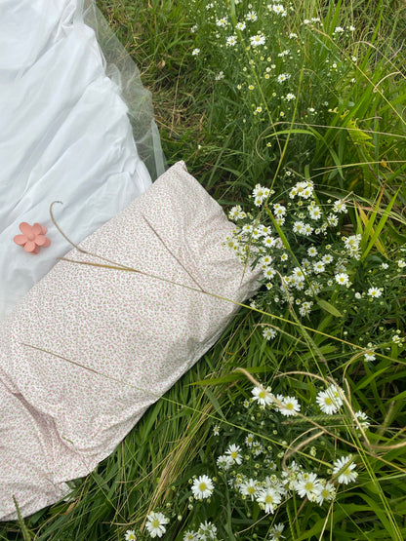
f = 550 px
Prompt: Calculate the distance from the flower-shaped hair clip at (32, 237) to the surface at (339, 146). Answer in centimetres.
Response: Roughly 57.7 cm.

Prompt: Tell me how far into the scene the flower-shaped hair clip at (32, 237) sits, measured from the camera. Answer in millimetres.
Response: 1019 mm.

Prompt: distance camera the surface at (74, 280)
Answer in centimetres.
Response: The camera is 96.8 cm from the surface at (74, 280).

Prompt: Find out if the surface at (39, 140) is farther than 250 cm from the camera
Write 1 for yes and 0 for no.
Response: 0

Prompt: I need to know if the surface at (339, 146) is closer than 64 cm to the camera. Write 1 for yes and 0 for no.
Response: 0

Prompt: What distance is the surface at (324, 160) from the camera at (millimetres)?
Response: Somewhere near 1020 mm.

